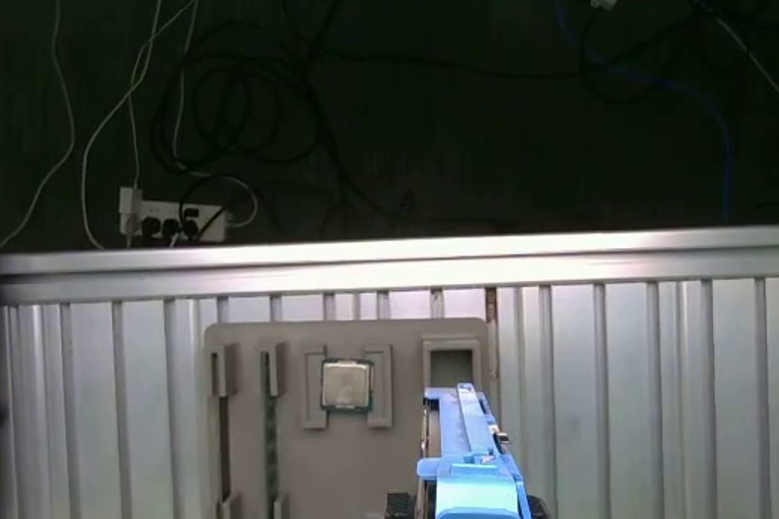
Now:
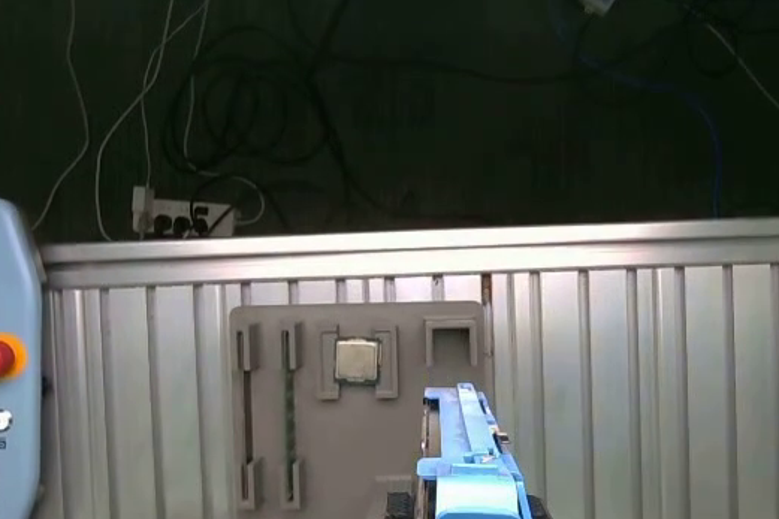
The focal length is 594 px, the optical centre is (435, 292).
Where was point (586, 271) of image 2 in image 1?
[602, 284]
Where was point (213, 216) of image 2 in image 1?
[203, 218]
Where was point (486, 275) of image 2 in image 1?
[491, 289]
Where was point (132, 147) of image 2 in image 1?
[120, 146]
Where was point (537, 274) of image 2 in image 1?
[548, 288]
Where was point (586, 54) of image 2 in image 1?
[592, 50]
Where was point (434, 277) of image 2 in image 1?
[432, 291]
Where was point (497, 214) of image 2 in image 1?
[499, 216]
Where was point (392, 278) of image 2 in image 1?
[386, 292]
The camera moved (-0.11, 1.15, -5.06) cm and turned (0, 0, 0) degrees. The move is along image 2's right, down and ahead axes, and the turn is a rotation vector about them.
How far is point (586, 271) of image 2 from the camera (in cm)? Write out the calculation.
In image 1: (602, 284)
Lens distortion: small
Without the rotation = (602, 284) rotated by (0, 0, 0) degrees = (602, 284)
Disparity in x = 602 − 586 = 16 px
Pixels from centre = 602 − 435 = 167 px
Depth = (focal length × move right − pixels from centre × move ahead) / disparity = (594 × (-0.11) − 167 × (-5.06)) / 16 = (-65.34 − (-845.02)) / 16 = 779.68 / 16 = 48.7 cm
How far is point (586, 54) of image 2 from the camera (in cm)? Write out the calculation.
In image 1: (592, 50)
Lens distortion: small
Without the rotation = (592, 50) rotated by (0, 0, 0) degrees = (592, 50)
Disparity in x = 592 − 586 = 6 px, too small to triangulate
Depth ≈ 132.2 cm
